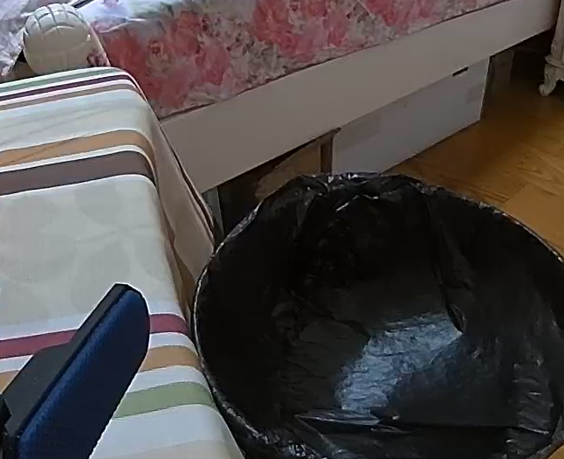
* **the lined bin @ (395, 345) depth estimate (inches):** 17
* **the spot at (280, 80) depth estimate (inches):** 37
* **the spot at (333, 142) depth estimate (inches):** 47
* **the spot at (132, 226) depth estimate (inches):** 12
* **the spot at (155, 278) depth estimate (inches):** 11
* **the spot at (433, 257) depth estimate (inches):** 18
